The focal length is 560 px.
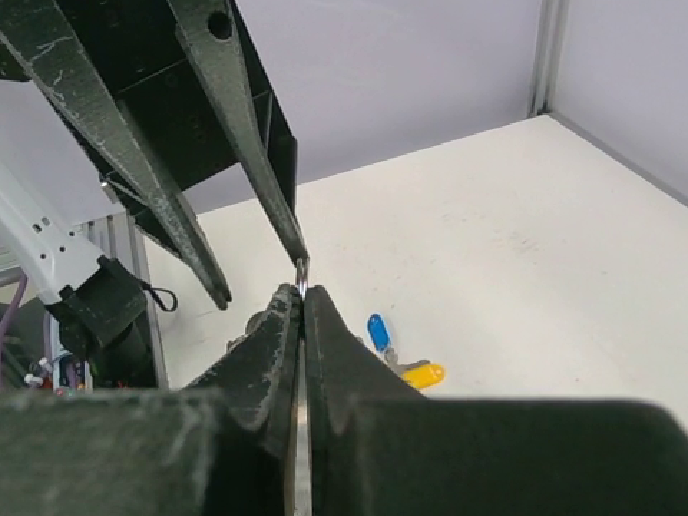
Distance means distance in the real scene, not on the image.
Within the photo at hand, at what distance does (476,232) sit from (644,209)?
22.7 cm

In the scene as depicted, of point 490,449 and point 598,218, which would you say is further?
point 598,218

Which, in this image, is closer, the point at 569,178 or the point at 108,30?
the point at 108,30

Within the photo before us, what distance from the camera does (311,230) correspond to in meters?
0.785

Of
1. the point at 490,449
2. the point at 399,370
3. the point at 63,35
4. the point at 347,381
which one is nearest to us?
the point at 490,449

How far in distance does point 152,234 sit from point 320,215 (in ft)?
1.956

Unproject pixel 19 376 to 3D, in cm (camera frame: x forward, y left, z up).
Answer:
(64.5, 38.8, -14.2)

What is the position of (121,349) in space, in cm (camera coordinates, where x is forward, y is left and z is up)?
(57.6, 23.4, -9.6)

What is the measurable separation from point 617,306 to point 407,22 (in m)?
0.494

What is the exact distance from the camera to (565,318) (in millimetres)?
638

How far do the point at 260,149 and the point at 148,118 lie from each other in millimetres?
63

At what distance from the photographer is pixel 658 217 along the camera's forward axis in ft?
2.461

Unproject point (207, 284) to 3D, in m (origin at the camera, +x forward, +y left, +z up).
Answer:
(0.171, 0.042, -0.008)

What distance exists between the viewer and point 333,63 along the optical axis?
0.826 meters

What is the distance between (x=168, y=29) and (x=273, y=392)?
15.6 cm

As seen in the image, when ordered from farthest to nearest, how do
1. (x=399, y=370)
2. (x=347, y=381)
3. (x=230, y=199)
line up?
1. (x=230, y=199)
2. (x=399, y=370)
3. (x=347, y=381)

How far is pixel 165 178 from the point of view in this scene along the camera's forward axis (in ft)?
0.581

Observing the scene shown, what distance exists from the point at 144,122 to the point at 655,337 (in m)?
0.588

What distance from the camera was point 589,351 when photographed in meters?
0.603

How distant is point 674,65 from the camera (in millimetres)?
745

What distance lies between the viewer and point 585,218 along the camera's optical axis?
29.84 inches

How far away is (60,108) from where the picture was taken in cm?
16.9

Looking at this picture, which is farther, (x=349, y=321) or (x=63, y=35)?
(x=349, y=321)
